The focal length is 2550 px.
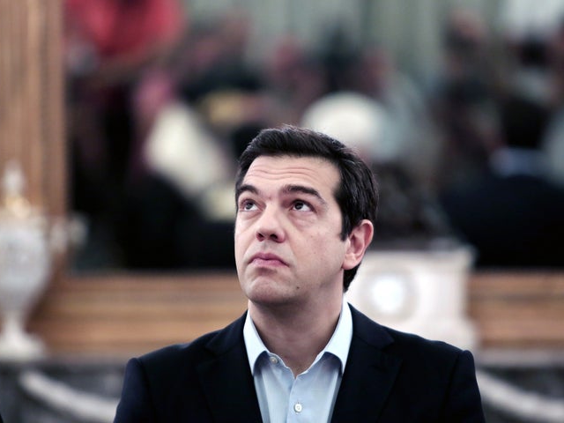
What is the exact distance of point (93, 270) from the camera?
1947cm

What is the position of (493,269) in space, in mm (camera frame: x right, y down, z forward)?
(1634, 445, 19692)

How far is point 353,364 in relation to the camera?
6.32 m

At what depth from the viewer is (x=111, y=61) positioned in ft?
64.3

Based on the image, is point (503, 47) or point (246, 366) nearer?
point (246, 366)

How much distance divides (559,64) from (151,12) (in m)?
3.26

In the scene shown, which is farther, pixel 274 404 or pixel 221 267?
pixel 221 267

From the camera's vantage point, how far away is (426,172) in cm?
1994

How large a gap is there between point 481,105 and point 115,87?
287 centimetres

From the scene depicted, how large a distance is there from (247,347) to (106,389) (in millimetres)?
10307

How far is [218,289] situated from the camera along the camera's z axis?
19.3 metres

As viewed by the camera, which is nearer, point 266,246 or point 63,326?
point 266,246

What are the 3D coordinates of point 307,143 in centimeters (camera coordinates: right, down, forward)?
(6, -17, 633)

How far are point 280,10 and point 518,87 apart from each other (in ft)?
6.49

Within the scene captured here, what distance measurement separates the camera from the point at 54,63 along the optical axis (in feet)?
63.0

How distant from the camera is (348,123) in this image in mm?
19892

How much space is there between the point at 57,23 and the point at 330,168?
13.1m

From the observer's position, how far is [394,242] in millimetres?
18596

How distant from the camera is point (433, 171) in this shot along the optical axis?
19925 millimetres

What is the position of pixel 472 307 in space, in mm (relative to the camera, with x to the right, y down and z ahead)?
(1452, 735, 19441)

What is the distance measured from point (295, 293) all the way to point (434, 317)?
1224 centimetres
